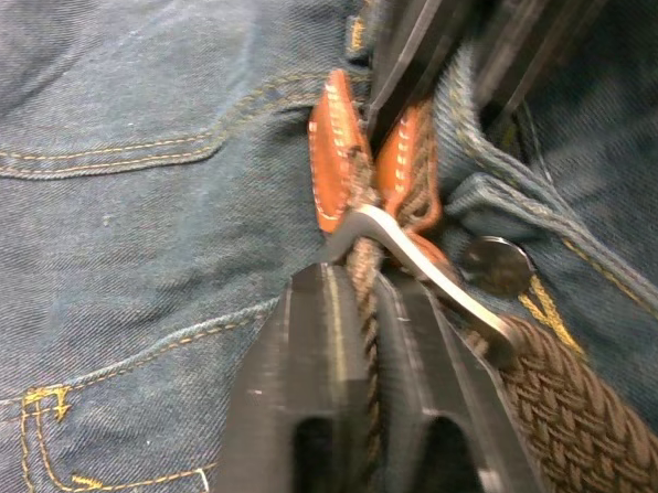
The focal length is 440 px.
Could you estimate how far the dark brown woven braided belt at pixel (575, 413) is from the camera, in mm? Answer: Looks like 75 millimeters.
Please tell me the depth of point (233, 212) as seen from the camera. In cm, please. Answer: The depth is 12.4 centimeters.
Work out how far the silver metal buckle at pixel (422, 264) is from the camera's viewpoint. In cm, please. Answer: 8.3 centimeters, roughly.
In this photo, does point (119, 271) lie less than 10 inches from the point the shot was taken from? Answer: Yes.
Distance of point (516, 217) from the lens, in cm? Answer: Approximately 9.2 centimeters.
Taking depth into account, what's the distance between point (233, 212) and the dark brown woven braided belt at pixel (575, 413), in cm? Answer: About 9.4 centimeters, straight-line.
